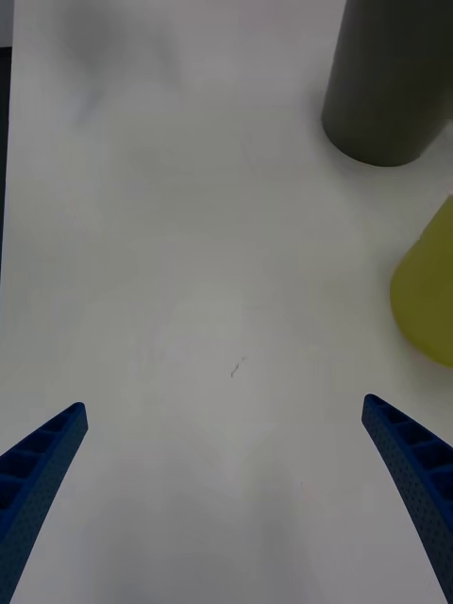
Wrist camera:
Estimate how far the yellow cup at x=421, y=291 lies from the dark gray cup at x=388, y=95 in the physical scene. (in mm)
223 mm
